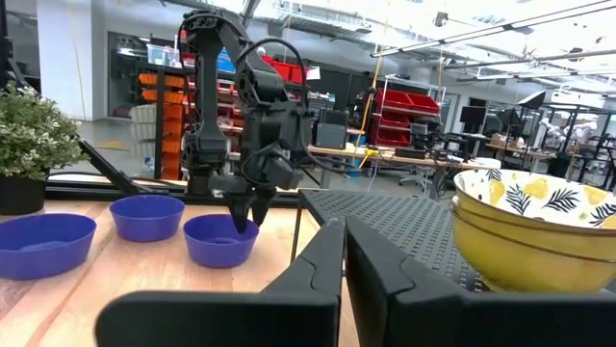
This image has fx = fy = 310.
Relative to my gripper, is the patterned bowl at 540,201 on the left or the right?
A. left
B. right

B

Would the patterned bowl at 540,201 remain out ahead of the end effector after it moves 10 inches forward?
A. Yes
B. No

B

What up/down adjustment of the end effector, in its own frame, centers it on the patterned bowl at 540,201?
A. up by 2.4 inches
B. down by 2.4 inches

B

